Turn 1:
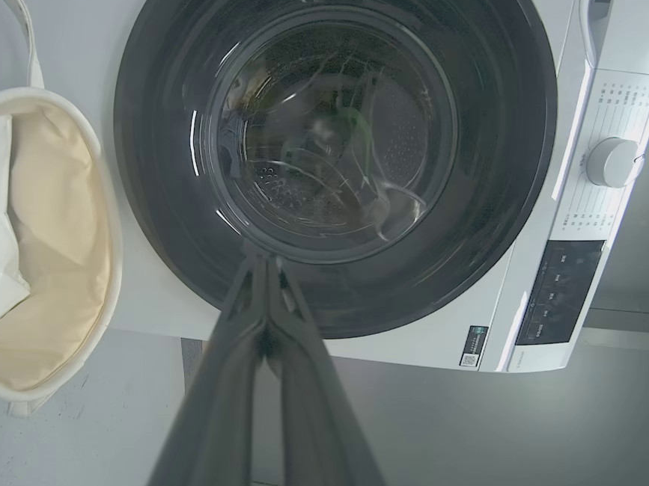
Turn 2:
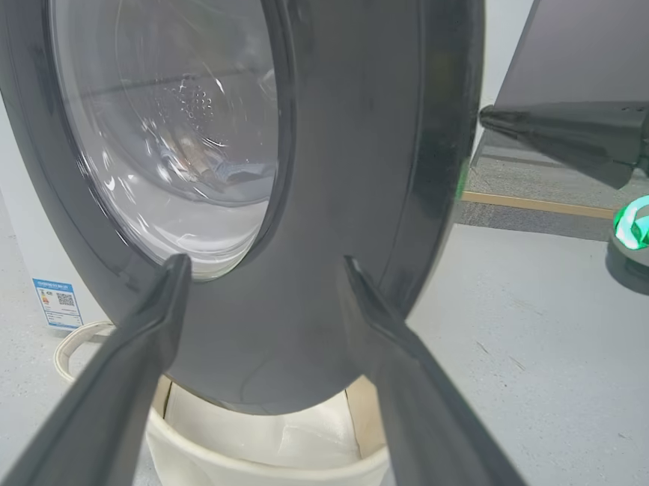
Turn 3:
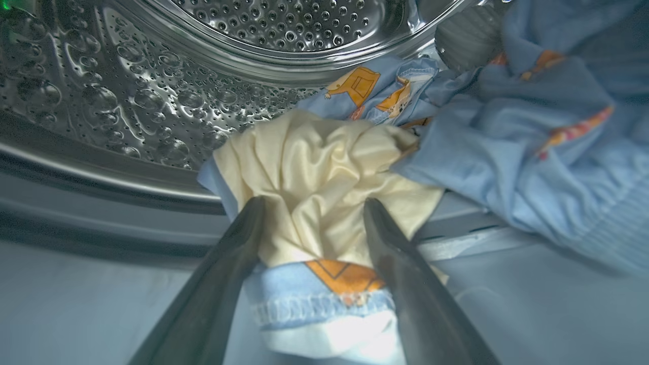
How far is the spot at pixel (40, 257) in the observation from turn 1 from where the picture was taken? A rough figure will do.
Approximately 15 in
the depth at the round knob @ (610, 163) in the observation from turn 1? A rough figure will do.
Approximately 17 in
